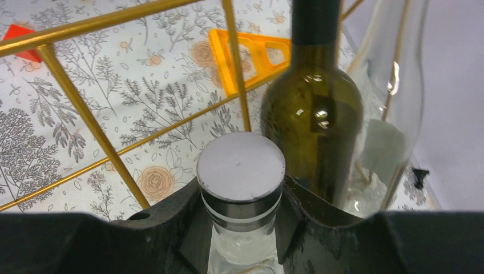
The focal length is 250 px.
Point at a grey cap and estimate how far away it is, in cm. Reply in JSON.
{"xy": [241, 165], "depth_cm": 9.9}
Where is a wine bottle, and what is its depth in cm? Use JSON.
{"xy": [311, 109], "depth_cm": 15.7}
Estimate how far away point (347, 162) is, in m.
0.179
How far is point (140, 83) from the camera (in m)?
0.308
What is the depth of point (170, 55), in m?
0.326
